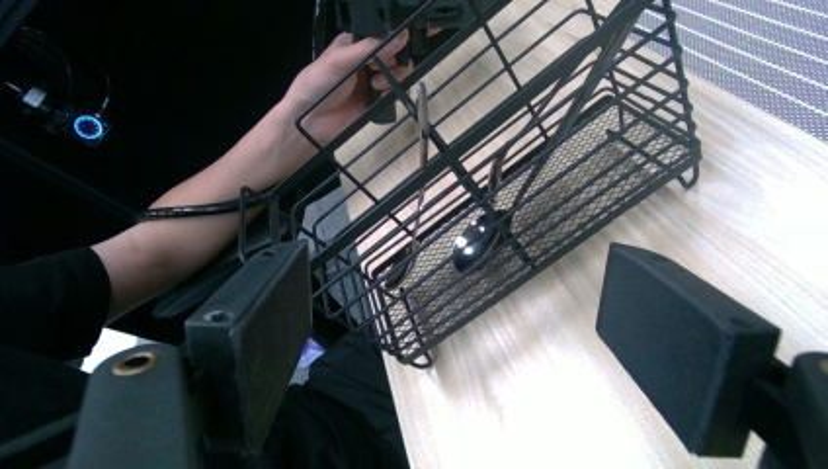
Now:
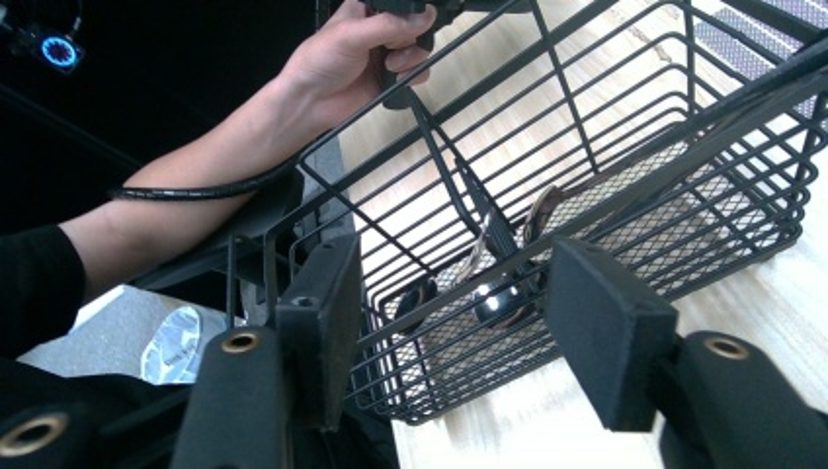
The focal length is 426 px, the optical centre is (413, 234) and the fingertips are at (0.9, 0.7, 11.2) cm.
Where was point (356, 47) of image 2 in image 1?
[345, 67]
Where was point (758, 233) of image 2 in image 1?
[668, 155]
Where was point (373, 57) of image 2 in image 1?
[361, 79]
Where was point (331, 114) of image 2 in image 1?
[328, 129]
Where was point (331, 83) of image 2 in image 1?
[326, 100]
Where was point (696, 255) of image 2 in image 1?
[620, 178]
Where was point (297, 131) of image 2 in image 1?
[300, 146]
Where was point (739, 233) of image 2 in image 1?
[651, 157]
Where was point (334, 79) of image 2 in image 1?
[329, 96]
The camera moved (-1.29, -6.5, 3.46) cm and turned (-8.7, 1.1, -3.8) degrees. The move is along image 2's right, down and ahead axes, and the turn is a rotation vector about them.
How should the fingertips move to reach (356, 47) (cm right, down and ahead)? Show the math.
Match in image 1: (345, 67)
Lens distortion: small
Corrected for the turn = (345, 67) rotated by (8.7, -1.1, 3.8) degrees = (345, -19)
Parallax in y = -19 - 47 = -66 px
Pixels from centre = -19 - 234 = -253 px
Depth = (focal length * move down - pixels from centre * move ahead) / parallax = (426 * (-6.5) - (-253) * 3.46) / (-66) = (-2769 - (-875.38)) / (-66) = -1893.62 / (-66) = 28.7 cm
Right of the camera = (x - centre x) * depth / focal length = (356 - 413) * 28.7 / 426 = -3.8 cm
Down from the camera = (y - centre y) * depth / focal length = (47 - 234) * 28.7 / 426 = -12.6 cm
Offset = (right, down, depth) - fingertips = (-3.8, -12.6, 28.7) - (0.9, 0.7, 11.2) = (-4.7, -13.3, 17.5) cm
Would closing now pinch that exact spot? no
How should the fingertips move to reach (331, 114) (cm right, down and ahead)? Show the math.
Match in image 1: (328, 129)
Lens distortion: small
Corrected for the turn = (328, 129) rotated by (8.7, -1.1, 3.8) degrees = (325, 50)
Parallax in y = 50 - 114 = -64 px
Pixels from centre = 50 - 234 = -184 px
Depth = (focal length * move down - pixels from centre * move ahead) / parallax = (426 * (-6.5) - (-184) * 3.46) / (-64) = (-2769 - (-636.64)) / (-64) = -2132.36 / (-64) = 33.3 cm
Right of the camera = (x - centre x) * depth / focal length = (331 - 413) * 33.3 / 426 = -6.4 cm
Down from the camera = (y - centre y) * depth / focal length = (114 - 234) * 33.3 / 426 = -9.4 cm
Offset = (right, down, depth) - fingertips = (-6.4, -9.4, 33.3) - (0.9, 0.7, 11.2) = (-7.3, -10.1, 22.1) cm
Would closing now pinch that exact spot? no
